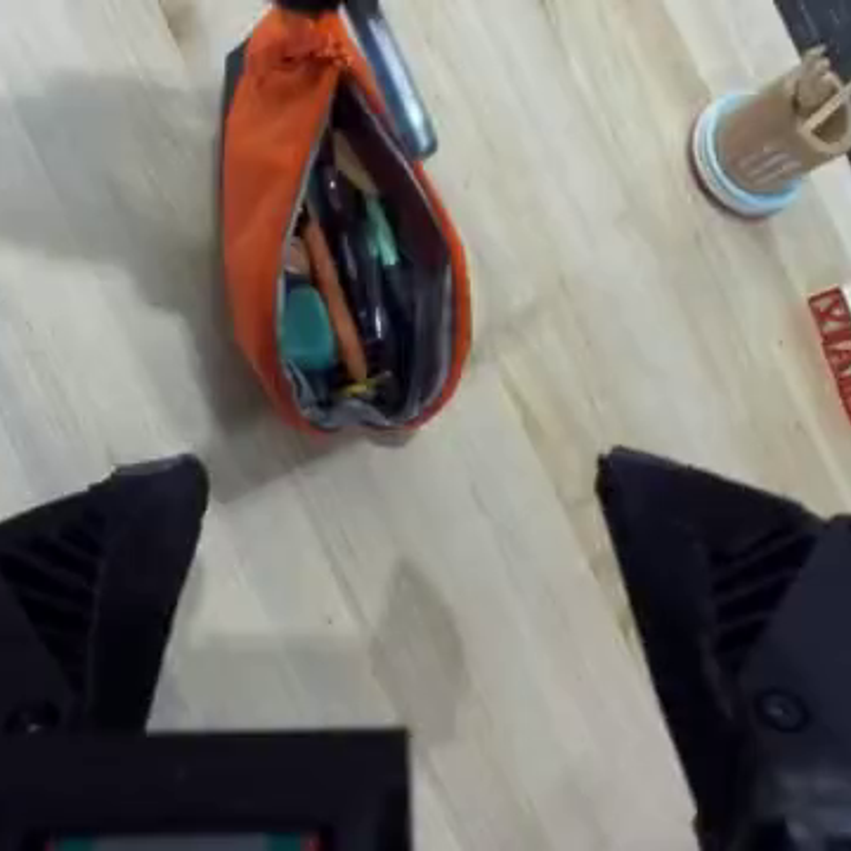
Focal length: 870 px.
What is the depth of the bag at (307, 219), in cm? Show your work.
Real size ≈ 10.7 cm
Endpoints: (223, 223), (446, 214)
Size in pixels = √((446 − 223)² + (223 − 214)²) = 223 px
Distance from the camera = focal length × real size ÷ size in pixels = 870 × 10.7 ÷ 223 = 41.7 cm
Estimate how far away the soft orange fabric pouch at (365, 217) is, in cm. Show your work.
Real size ≈ 10.7 cm
Endpoints: (223, 223), (446, 214)
Size in pixels = √((446 − 223)² + (223 − 214)²) = 223 px
Distance from the camera = focal length × real size ÷ size in pixels = 870 × 10.7 ÷ 223 = 41.7 cm
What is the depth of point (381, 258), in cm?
45.5
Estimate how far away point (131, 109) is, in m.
0.458
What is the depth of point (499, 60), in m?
0.530
